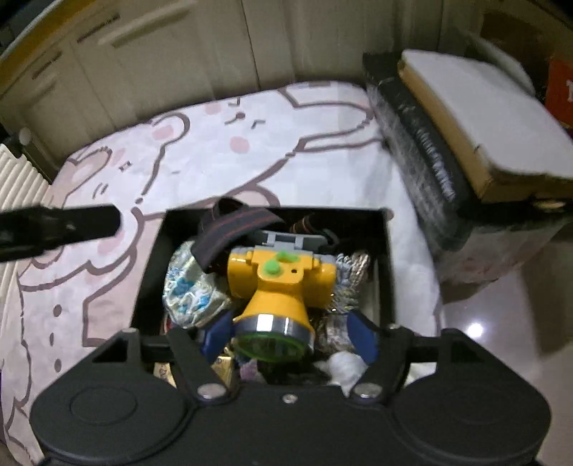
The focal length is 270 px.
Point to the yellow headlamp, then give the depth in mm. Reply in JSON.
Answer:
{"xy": [278, 283], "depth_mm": 162}

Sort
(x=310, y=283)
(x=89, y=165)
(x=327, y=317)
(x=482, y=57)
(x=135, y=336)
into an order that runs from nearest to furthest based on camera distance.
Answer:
(x=135, y=336)
(x=310, y=283)
(x=327, y=317)
(x=482, y=57)
(x=89, y=165)

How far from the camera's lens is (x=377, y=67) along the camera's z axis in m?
0.33

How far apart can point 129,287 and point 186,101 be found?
1.283ft

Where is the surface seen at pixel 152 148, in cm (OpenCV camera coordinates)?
(-24.4, -17.5, 39.7)

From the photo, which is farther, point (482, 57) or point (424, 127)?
point (482, 57)

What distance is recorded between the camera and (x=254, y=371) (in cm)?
17.6

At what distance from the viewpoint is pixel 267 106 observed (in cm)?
40.5

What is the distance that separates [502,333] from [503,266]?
14.8 cm

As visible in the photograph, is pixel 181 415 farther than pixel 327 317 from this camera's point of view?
No

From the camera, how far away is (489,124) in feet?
0.58

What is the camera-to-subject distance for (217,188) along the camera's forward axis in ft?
1.07

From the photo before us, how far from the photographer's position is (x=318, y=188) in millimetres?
308

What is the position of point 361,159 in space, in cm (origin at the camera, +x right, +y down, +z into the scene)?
(9.1, -11.6, 32.5)

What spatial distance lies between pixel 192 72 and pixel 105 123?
0.26 metres

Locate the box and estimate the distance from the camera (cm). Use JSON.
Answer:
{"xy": [389, 265], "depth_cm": 18.7}

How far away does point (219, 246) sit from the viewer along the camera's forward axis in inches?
7.26

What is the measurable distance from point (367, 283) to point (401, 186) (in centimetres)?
14.8

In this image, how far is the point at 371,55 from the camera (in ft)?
1.17
